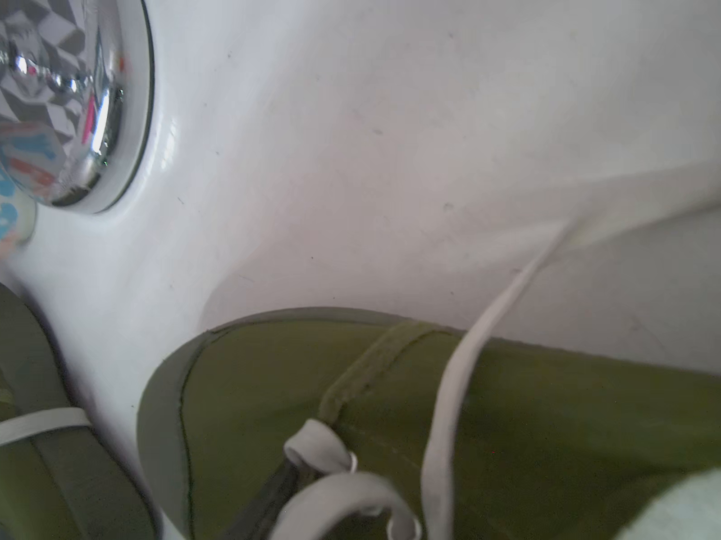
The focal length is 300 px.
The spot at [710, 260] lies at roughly 7.5 cm from the camera.
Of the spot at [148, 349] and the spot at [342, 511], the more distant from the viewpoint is the spot at [148, 349].
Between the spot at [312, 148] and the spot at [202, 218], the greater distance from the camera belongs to the spot at [202, 218].
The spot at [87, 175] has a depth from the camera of 19.1 cm.
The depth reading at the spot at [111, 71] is 17.2 cm.
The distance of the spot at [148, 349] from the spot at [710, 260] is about 26.1 cm.
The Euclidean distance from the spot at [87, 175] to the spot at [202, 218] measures 8.4 cm.
